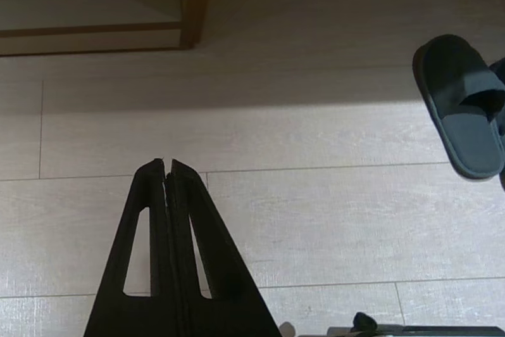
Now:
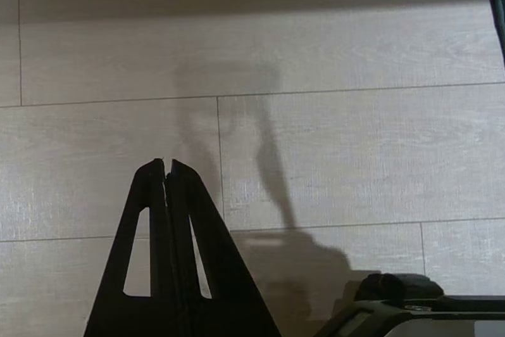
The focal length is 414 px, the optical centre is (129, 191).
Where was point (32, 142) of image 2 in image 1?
[47, 209]
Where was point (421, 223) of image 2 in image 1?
[395, 283]
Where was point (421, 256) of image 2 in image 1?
[400, 314]
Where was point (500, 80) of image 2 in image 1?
[444, 161]
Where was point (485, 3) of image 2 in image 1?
[420, 101]
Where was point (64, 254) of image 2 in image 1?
[70, 310]
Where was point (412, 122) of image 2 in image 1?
[375, 194]
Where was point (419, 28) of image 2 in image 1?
[370, 119]
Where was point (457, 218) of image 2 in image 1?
[428, 279]
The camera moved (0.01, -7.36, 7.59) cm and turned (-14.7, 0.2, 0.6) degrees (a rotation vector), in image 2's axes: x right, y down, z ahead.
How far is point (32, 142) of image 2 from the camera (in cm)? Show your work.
Match in image 1: (47, 209)
Lens distortion: small
Corrected for the turn = (47, 209) rotated by (14.7, -0.2, -0.6) degrees = (43, 102)
Parallax in y = 102 − 142 = -40 px
Pixels from centre = 102 − 191 = -89 px
Depth = (focal length × move down − pixels from centre × move ahead) / parallax = (414 × (-7.36) − (-89) × 7.59) / (-40) = (-3047.04 − (-675.51)) / (-40) = -2371.53 / (-40) = 59.3 cm
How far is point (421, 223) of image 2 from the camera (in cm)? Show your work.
Match in image 1: (395, 283)
Lens distortion: small
Corrected for the turn = (395, 283) rotated by (14.7, -0.2, -0.6) degrees = (387, 173)
Parallax in y = 173 − 223 = -50 px
Pixels from centre = 173 − 191 = -18 px
Depth = (focal length × move down − pixels from centre × move ahead) / parallax = (414 × (-7.36) − (-18) × 7.59) / (-50) = (-3047.04 − (-136.62)) / (-50) = -2910.42 / (-50) = 58.2 cm
